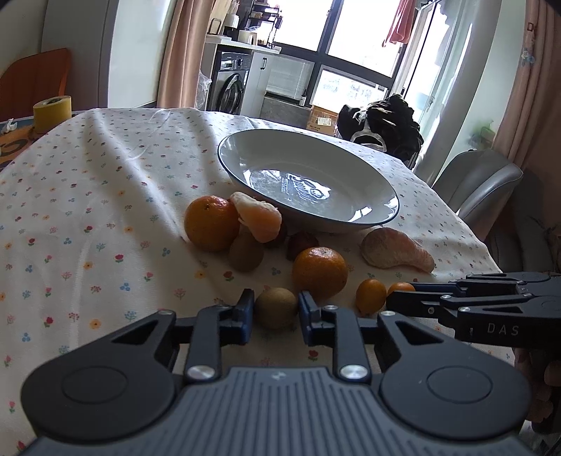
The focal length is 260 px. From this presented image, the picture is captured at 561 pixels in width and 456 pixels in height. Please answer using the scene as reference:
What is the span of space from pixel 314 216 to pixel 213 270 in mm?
86

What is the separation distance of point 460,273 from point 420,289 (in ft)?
0.465

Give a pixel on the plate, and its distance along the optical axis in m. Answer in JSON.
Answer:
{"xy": [392, 207], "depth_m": 0.261}

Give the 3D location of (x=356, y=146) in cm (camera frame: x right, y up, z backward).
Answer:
(17.3, 19.3, -53.7)

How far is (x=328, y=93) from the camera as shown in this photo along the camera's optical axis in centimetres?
252.9

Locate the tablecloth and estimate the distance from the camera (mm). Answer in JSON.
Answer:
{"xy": [87, 195], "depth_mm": 202}

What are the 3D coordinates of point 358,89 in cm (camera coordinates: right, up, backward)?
(86.7, 155.0, -240.7)

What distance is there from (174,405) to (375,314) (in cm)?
17.3

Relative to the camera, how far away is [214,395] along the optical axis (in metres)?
0.050

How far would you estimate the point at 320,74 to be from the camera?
2.390 metres

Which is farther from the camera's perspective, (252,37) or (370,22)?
(370,22)

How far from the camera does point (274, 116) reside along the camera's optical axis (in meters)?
2.679

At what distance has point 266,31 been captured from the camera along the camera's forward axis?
2110mm

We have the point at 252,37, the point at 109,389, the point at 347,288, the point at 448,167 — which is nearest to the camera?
the point at 109,389

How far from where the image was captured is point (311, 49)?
7.420ft

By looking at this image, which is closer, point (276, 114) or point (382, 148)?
point (382, 148)

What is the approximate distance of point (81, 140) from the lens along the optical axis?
282mm

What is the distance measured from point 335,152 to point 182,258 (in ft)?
0.868

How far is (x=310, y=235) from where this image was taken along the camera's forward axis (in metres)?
0.213
